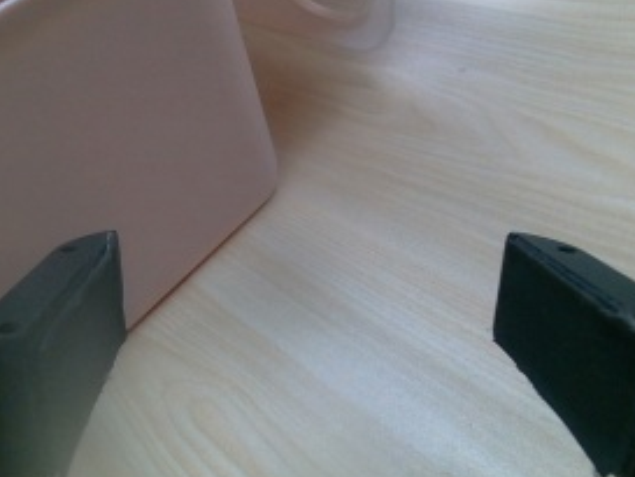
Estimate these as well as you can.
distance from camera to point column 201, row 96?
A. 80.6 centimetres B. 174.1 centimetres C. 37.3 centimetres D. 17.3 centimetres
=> D.
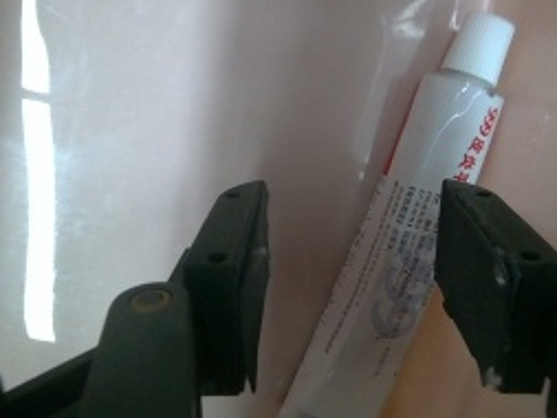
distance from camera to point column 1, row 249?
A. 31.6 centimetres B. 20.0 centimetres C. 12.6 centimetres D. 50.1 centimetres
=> C.
